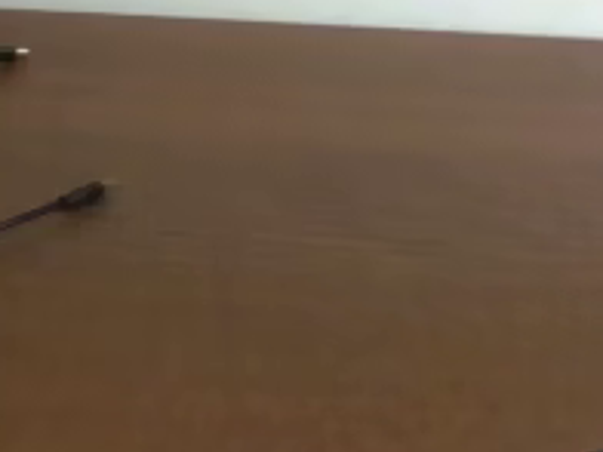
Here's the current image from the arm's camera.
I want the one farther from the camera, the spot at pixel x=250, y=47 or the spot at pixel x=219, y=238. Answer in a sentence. From the camera's viewpoint, the farther of the spot at pixel x=250, y=47 and the spot at pixel x=219, y=238 is the spot at pixel x=250, y=47.
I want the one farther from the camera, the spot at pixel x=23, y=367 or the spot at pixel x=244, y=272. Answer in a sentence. From the camera's viewpoint, the farther of the spot at pixel x=23, y=367 and the spot at pixel x=244, y=272 is the spot at pixel x=244, y=272.
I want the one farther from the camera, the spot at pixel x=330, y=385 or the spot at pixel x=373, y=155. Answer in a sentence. From the camera's viewpoint, the farther of the spot at pixel x=330, y=385 and the spot at pixel x=373, y=155 is the spot at pixel x=373, y=155.
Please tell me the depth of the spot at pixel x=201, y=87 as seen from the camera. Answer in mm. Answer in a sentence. By my estimate, the spot at pixel x=201, y=87 is 536 mm from the camera.
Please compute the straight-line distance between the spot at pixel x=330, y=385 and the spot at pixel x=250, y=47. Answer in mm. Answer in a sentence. The vector from the spot at pixel x=330, y=385 to the spot at pixel x=250, y=47 has a length of 280 mm.
